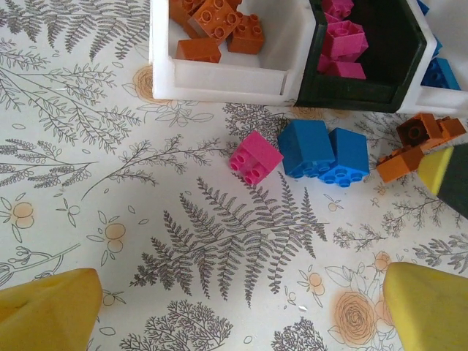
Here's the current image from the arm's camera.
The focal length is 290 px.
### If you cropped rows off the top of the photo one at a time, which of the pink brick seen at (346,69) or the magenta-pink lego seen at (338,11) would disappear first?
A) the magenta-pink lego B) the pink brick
A

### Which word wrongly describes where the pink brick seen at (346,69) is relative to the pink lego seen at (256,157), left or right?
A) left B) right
A

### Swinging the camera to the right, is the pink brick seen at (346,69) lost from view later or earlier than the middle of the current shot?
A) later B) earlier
A

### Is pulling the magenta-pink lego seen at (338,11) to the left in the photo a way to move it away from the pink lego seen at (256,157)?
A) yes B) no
B

